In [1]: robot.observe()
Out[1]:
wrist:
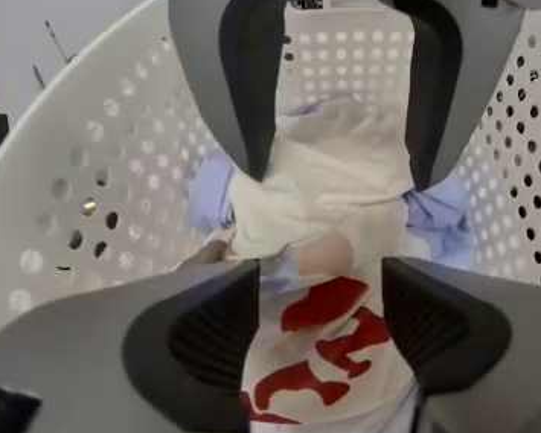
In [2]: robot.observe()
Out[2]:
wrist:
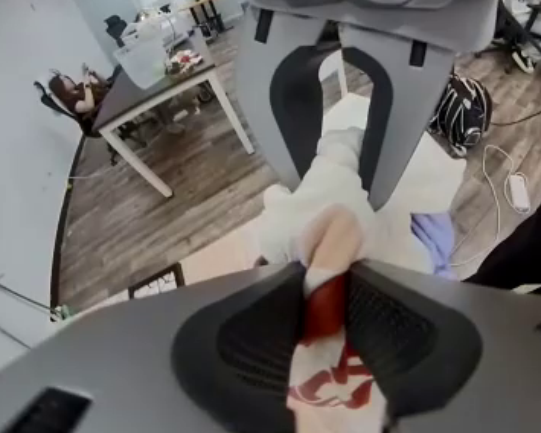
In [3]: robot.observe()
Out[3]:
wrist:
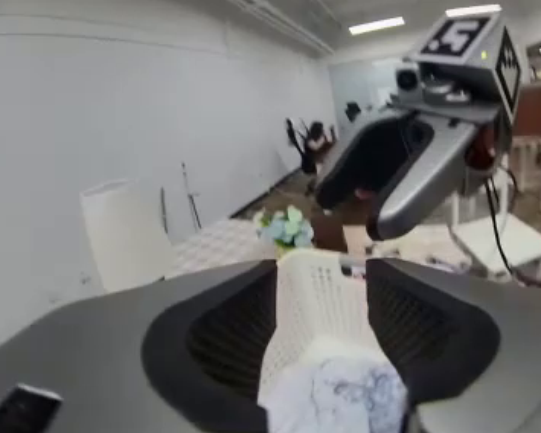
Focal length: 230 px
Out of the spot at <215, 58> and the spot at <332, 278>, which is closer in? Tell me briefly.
Going with the spot at <332, 278>.
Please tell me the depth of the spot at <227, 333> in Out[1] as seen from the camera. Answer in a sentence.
The spot at <227, 333> in Out[1] sits about 6.2 centimetres away.
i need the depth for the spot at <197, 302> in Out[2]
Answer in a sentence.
The spot at <197, 302> in Out[2] sits about 7.5 centimetres away.
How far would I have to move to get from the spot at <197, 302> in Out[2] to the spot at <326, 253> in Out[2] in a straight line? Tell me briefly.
About 6.3 centimetres.
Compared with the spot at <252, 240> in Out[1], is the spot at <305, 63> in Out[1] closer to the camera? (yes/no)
no
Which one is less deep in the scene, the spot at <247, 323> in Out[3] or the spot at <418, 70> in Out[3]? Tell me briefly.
Going with the spot at <247, 323> in Out[3].
